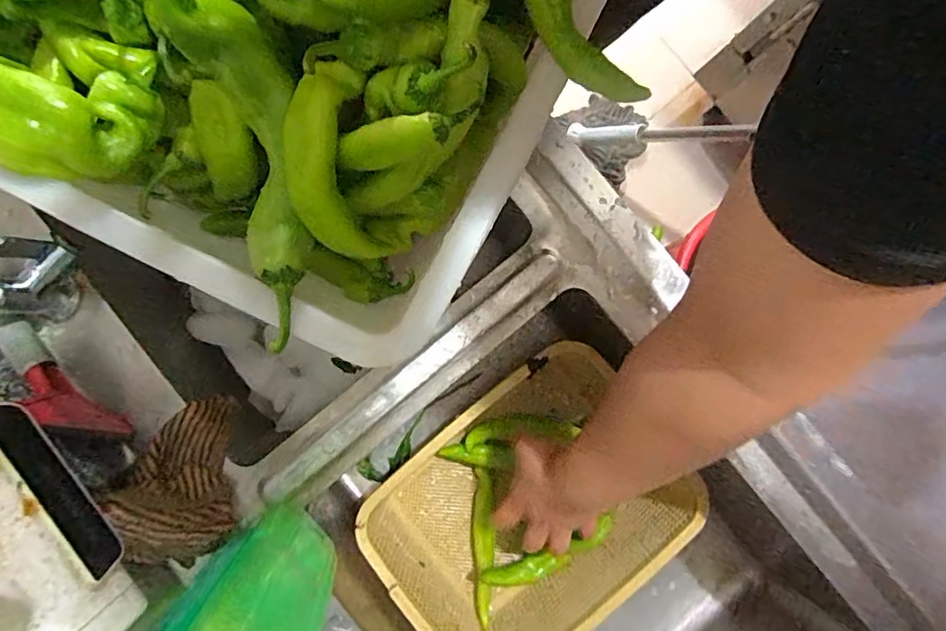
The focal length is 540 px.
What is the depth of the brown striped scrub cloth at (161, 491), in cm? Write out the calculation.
Endpoints: (188, 402), (188, 567)
True size ≈ 12.4 cm
Size in pixels = 567 - 402 = 165 px
Depth = focal length × true size / size in pixels = 540 × 12.4 / 165 = 40.6 cm
